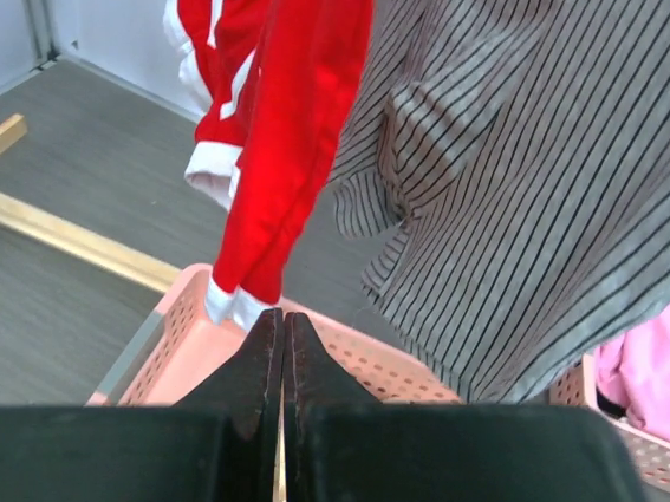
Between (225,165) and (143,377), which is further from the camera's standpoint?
(143,377)

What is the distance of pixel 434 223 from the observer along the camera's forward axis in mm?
299

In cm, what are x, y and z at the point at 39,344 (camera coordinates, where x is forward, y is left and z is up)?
(45.0, 27.5, -8.7)

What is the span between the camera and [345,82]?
15.3 cm

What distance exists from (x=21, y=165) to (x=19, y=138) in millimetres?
50

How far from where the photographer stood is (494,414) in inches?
1.35

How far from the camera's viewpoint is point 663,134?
0.613ft

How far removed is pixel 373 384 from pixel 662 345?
28.8cm

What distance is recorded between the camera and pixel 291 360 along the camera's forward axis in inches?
4.03

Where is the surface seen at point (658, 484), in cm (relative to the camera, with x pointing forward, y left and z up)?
(51.9, -31.5, -22.9)

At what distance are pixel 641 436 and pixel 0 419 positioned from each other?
54.2 cm

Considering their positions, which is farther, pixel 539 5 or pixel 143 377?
pixel 143 377

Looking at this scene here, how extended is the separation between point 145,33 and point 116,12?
0.050 metres

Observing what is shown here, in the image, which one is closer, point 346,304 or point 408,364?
point 408,364

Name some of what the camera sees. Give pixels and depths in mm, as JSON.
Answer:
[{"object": "basket", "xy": [177, 346], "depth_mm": 475}]

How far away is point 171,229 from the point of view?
573 mm

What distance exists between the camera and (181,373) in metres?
0.467

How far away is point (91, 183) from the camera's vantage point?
1.921 ft
